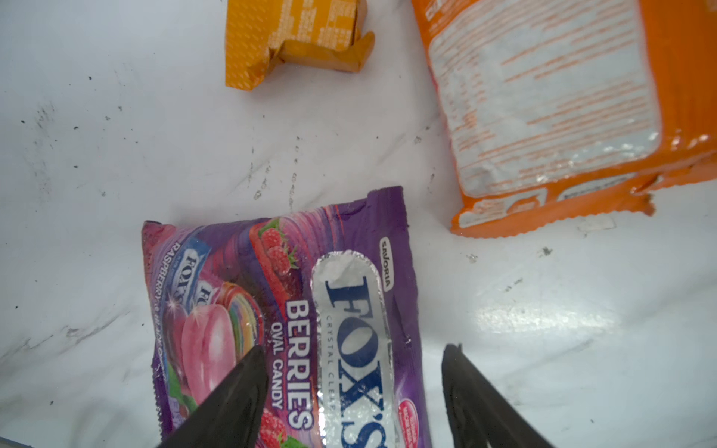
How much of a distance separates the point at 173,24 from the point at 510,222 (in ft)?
0.693

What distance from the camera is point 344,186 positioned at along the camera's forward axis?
0.441 ft

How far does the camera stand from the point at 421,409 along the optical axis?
0.332ft

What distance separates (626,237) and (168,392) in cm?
21.5

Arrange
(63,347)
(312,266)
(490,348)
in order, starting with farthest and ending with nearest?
(63,347), (490,348), (312,266)

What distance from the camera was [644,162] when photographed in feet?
0.250

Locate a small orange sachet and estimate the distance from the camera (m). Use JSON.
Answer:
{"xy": [295, 38], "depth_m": 0.116}

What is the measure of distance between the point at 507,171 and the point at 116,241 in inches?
9.59

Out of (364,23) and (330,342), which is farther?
(364,23)

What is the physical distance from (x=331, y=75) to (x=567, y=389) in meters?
0.182

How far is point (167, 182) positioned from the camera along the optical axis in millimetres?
163

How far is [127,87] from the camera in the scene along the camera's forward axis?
164 mm

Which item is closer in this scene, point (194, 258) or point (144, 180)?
point (194, 258)

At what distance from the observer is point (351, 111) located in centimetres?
13.0

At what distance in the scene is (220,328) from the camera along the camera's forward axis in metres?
0.107

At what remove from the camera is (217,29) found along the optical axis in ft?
0.475

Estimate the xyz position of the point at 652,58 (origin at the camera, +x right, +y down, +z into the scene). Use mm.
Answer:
(84, -42, 71)

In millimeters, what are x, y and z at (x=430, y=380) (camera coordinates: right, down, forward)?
(40, 80, 132)
